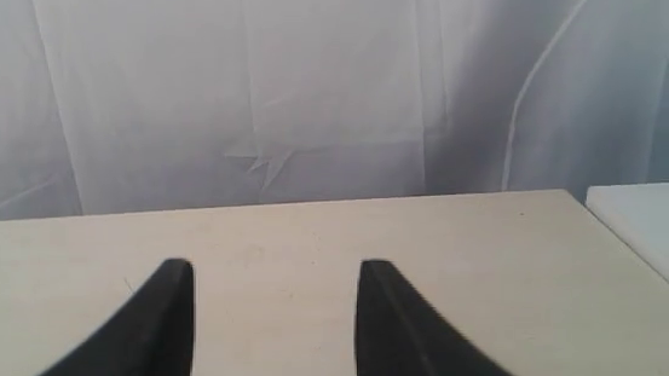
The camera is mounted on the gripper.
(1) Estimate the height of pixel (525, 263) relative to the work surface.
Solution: ~0 millimeters
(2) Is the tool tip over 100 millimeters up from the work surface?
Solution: yes
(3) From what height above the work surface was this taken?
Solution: ~327 millimeters
